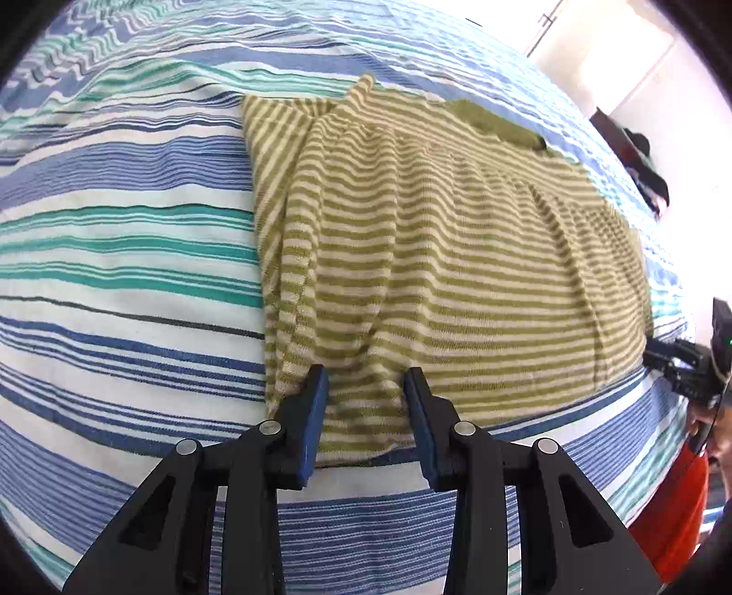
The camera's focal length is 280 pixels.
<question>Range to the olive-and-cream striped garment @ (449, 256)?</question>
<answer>About 139 mm.</answer>
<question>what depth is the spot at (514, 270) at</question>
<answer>About 152 mm.</answer>
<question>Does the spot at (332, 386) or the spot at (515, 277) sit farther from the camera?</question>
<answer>The spot at (515, 277).</answer>
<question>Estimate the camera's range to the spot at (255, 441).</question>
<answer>About 66 mm.</answer>
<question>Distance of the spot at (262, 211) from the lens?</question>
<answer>About 124 mm.</answer>
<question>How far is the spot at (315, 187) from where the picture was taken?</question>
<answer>About 135 mm.</answer>
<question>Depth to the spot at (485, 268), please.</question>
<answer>About 145 mm.</answer>
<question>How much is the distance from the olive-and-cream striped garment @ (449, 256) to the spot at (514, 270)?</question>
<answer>About 49 mm.</answer>
